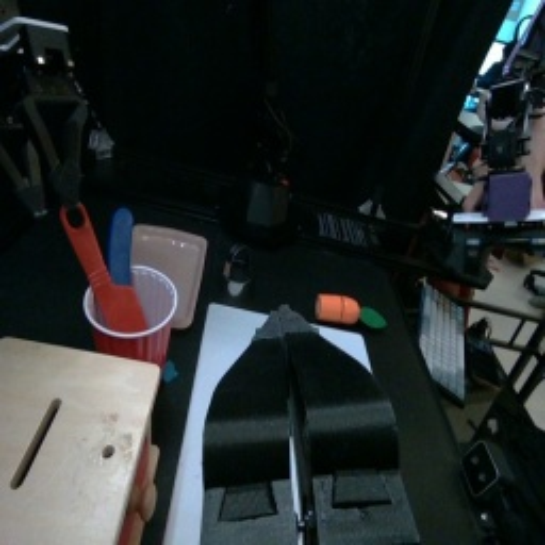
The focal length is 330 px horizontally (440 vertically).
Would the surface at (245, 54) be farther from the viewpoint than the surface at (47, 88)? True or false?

true

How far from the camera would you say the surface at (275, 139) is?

Depth: 67.8 cm.

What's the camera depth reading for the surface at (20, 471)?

The surface at (20, 471) sits about 21.5 cm away.

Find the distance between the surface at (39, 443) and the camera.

The depth is 23.2 cm.

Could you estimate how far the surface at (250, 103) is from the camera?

80.7 cm.

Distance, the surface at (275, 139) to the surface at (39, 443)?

About 56.7 cm.

